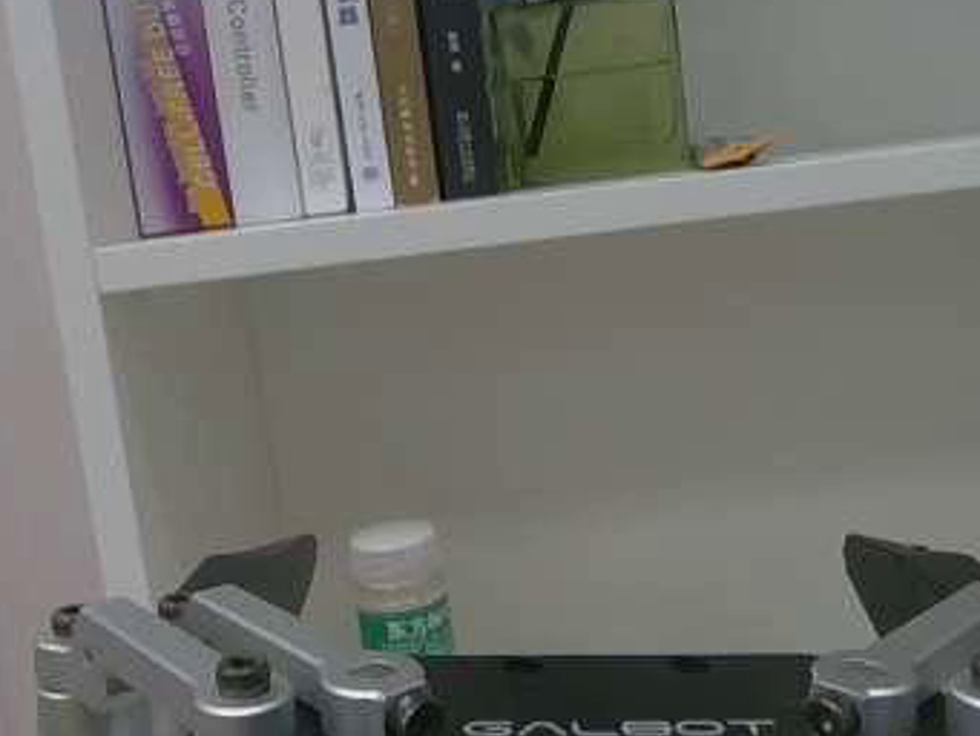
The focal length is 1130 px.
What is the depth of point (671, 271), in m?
0.689
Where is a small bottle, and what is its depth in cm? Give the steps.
Position in the image: (395, 562)
Edges: (357, 597), (442, 584)
Apparent size = √((442 - 357)² + (597 - 584)²) = 86 px
Physical size ≈ 3.7 cm
Depth = focal length × physical size / apparent size = 1130 × 3.7 / 86 = 48.6 cm
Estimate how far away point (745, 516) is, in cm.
70.8
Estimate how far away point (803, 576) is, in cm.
71.3
